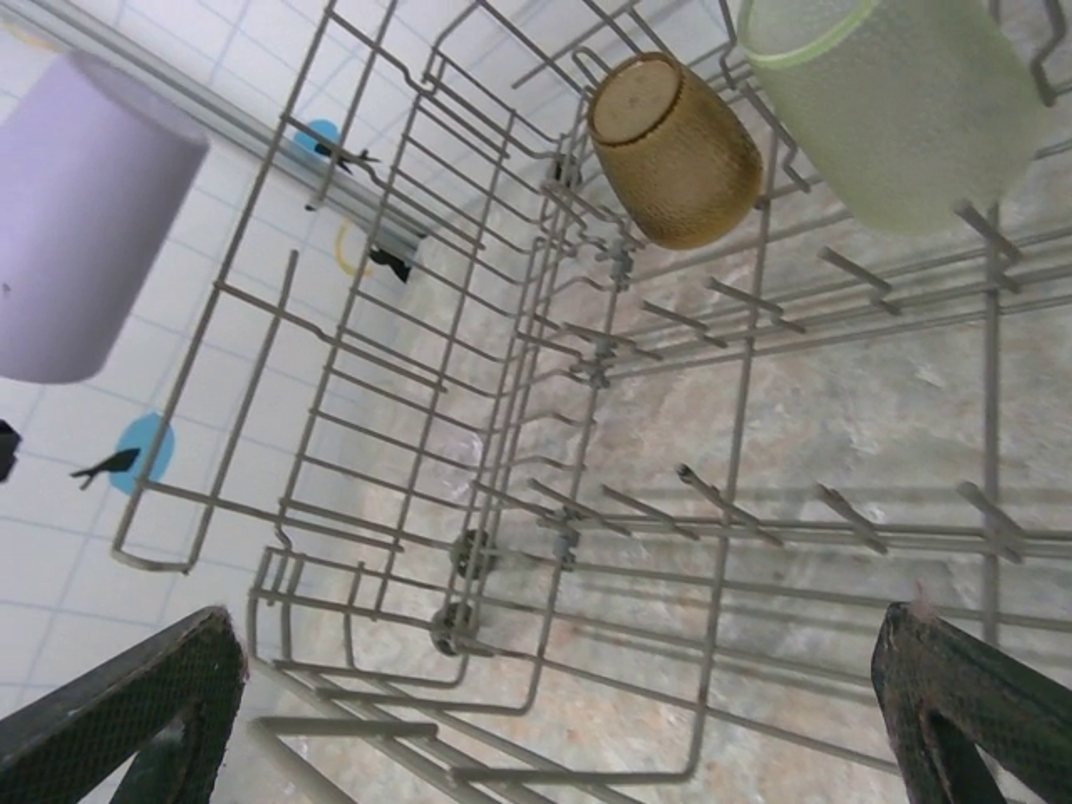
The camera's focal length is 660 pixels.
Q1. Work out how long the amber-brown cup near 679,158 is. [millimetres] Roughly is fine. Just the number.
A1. 96

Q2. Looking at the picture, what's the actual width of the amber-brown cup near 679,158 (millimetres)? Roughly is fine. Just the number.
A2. 65

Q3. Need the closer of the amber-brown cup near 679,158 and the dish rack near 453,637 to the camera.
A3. amber-brown cup

